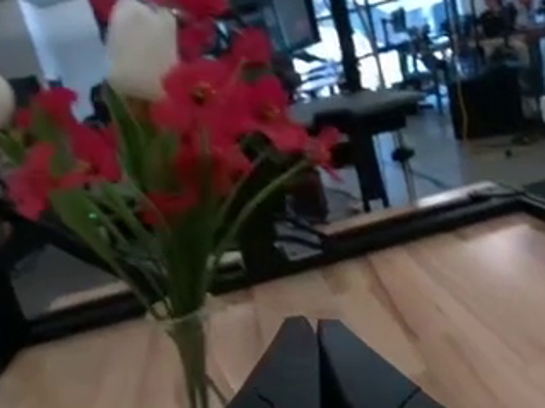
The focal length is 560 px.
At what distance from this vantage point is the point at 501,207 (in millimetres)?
786

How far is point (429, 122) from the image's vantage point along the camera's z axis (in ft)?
17.468

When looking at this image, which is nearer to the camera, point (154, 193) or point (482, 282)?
point (154, 193)

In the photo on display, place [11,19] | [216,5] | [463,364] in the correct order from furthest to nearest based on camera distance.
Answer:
[11,19] > [463,364] > [216,5]

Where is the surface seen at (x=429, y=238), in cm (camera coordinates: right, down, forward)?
(21.6, 4.8, 77.0)

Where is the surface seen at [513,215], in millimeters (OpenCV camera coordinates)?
(333, 17, 776)

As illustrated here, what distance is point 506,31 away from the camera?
4.808 m

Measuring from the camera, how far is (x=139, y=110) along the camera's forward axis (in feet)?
0.899

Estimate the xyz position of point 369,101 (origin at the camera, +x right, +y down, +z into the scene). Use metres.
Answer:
(0.212, -0.221, 1.242)

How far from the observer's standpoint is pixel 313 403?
7.0cm

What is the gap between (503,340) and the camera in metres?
0.483

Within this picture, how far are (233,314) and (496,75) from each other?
4.821 m

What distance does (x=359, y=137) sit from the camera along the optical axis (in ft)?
3.882

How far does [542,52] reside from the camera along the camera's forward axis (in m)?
4.728

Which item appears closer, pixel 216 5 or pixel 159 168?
pixel 159 168

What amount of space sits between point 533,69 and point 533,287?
4.794m

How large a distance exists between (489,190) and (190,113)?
680 millimetres

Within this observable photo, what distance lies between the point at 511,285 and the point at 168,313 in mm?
397

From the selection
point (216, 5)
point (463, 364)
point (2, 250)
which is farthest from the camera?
point (2, 250)

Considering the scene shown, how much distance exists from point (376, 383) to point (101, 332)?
28.27 inches

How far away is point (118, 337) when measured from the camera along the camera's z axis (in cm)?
69.9

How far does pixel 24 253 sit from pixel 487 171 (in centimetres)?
375.5
